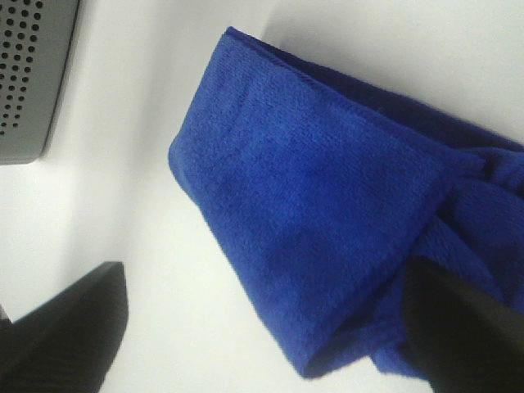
1. Distance and direction, both horizontal and vertical, from the gripper's aim to the towel seen at (324, 178)?
Needs 25 mm right and 18 mm up to point at the towel seen at (324, 178).
2. If the end effector travels 20 mm straight along where it's pointed, does it stop short of the towel seen at (324, 178)? Write 1 for yes and 0 for no.
1
